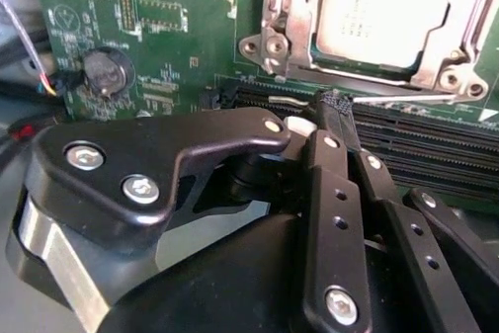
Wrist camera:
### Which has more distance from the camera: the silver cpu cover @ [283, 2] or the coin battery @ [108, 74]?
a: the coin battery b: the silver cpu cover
a: the coin battery

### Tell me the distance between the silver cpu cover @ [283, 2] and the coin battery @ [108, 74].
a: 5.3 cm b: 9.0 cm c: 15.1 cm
b: 9.0 cm

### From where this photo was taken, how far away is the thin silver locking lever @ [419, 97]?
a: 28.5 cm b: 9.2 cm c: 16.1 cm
c: 16.1 cm

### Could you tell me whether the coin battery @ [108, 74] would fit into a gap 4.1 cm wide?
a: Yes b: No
a: Yes

